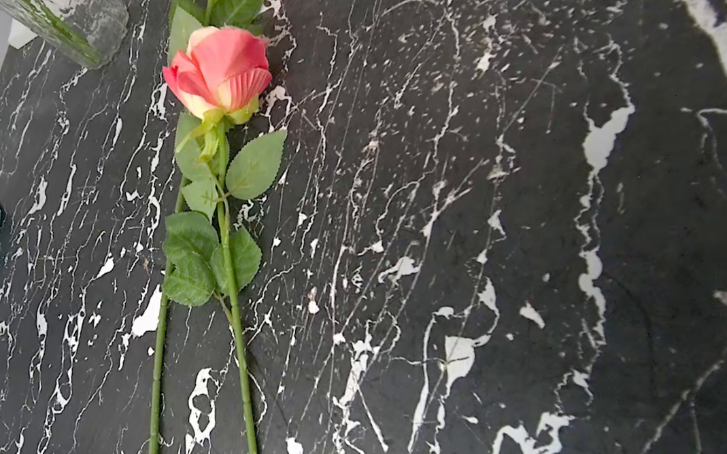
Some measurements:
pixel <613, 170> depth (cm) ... 23.6
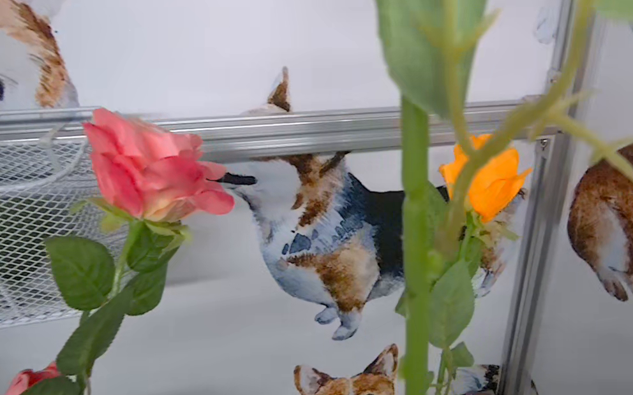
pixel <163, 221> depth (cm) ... 28.0
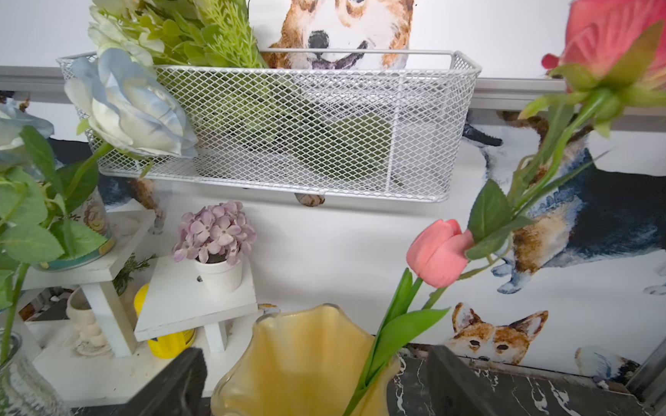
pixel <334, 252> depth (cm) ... 46.1
